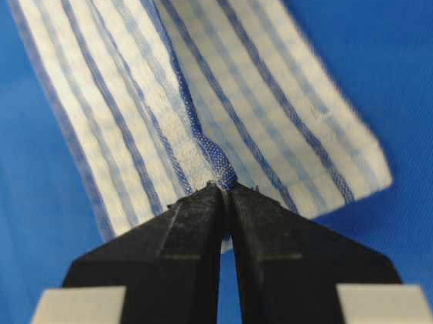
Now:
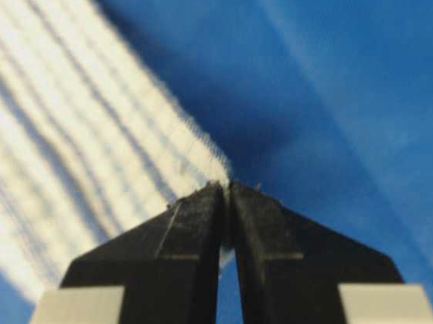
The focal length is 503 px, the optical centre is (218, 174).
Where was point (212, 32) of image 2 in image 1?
out of view
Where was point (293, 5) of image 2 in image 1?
out of view
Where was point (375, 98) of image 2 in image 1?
out of view
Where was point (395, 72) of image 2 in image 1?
out of view
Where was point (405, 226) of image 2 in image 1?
out of view
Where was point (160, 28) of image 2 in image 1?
out of view
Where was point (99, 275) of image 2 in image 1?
on the gripper
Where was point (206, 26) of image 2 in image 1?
out of view
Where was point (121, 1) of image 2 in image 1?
out of view
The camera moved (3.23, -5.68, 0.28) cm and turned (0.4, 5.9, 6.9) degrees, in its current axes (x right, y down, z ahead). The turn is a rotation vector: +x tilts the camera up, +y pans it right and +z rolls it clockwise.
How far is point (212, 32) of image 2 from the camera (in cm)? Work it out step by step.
Same point in image 1: out of view, so can't triangulate
Estimated depth ≈ 26.1 cm
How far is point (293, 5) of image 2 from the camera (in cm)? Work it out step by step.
Same point in image 1: out of view, so can't triangulate
Estimated depth ≈ 25.9 cm
